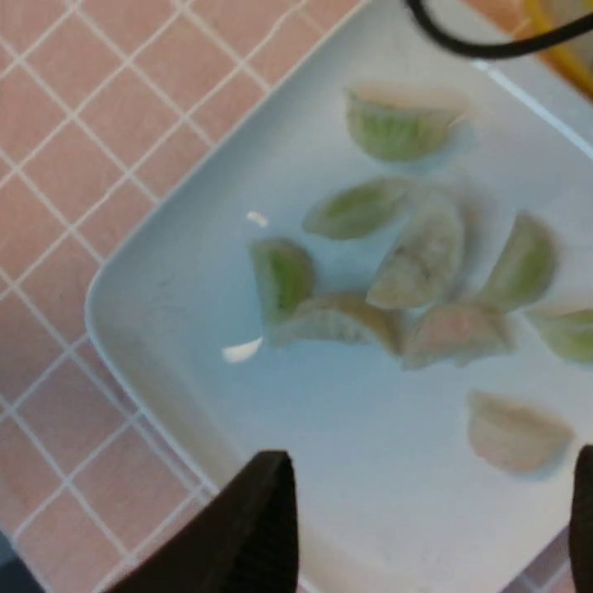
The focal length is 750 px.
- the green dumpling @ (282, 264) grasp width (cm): 2.8
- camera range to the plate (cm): 32.7
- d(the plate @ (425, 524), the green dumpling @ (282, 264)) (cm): 13.7
